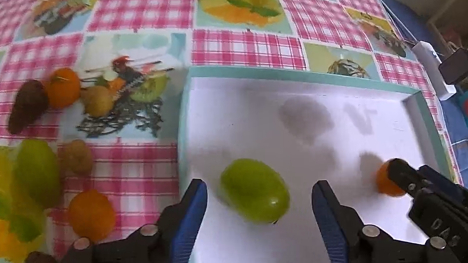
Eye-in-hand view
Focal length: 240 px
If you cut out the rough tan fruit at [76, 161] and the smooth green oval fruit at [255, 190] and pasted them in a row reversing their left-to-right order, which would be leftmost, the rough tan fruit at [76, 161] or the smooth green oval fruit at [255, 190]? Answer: the smooth green oval fruit
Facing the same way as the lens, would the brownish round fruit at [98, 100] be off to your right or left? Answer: left
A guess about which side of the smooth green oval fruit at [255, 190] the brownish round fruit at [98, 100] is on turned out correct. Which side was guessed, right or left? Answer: left
